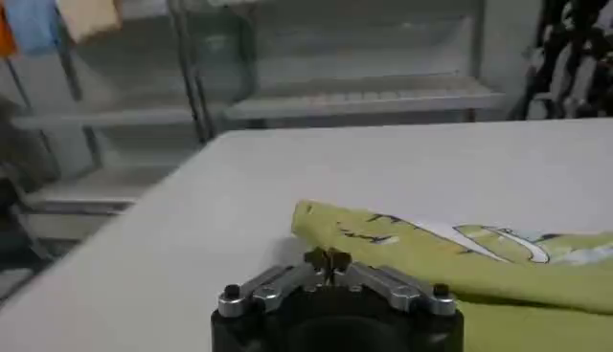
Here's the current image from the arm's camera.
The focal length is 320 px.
Prompt: Camera distance of the surface at [505, 61]? Answer in cm. No need to be exact.
Response: Roughly 93 centimetres from the viewpoint.

Prompt: Could you estimate how far the surface at [34, 120] is from the camera? Answer in cm. No need to be exact.
Response: The camera is 129 centimetres from the surface at [34, 120].

Prompt: Tell me how far into the scene the surface at [223, 19] sits, measured from the camera. Answer in cm. No need to be exact.
Response: 115 centimetres, roughly.

Prompt: How far away from the viewer does the surface at [21, 34] sit? Answer in cm. No need to be exact.
Response: Looks like 118 centimetres.

